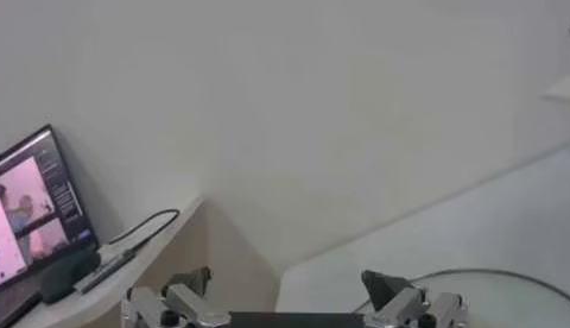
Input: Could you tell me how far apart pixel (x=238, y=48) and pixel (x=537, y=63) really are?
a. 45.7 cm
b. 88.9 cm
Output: a.
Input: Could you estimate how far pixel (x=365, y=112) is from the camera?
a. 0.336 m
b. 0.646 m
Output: b.
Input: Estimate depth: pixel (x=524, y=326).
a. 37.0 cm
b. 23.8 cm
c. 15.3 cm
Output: a.
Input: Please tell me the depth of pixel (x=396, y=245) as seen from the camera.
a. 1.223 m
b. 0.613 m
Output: b.
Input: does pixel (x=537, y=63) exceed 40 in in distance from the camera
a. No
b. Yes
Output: a.
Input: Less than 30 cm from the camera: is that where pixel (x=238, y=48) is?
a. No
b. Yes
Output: a.
